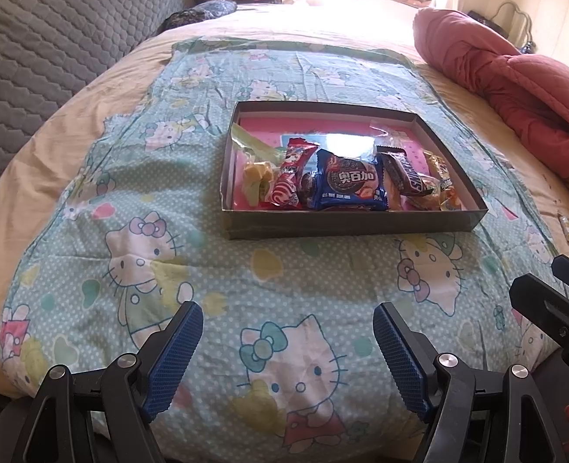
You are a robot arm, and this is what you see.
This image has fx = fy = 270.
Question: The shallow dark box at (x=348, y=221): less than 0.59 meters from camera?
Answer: yes

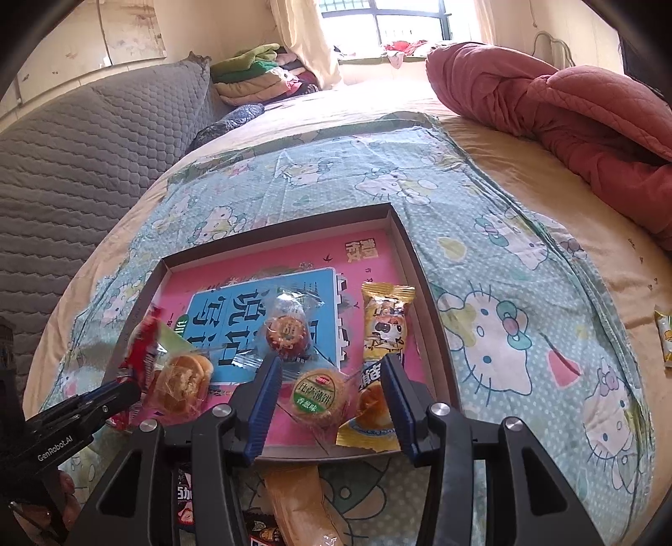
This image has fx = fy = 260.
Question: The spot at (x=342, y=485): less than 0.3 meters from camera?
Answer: yes

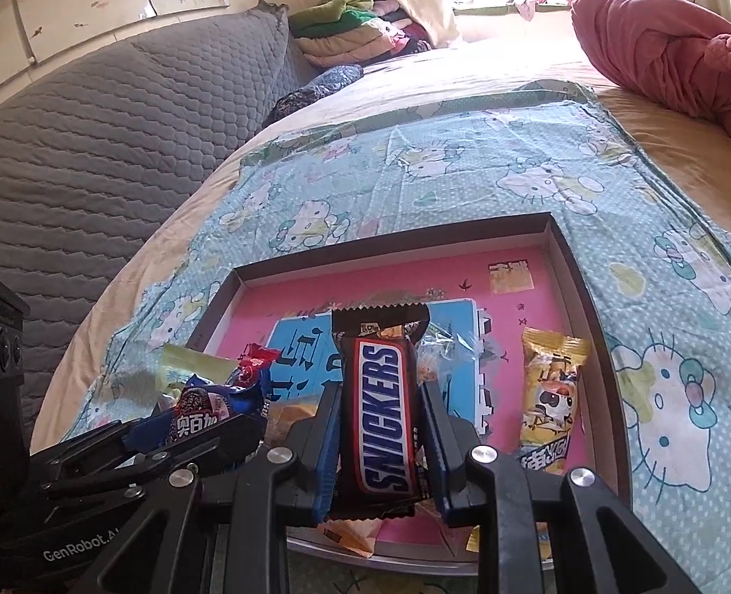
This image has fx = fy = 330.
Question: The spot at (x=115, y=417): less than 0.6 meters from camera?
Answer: yes

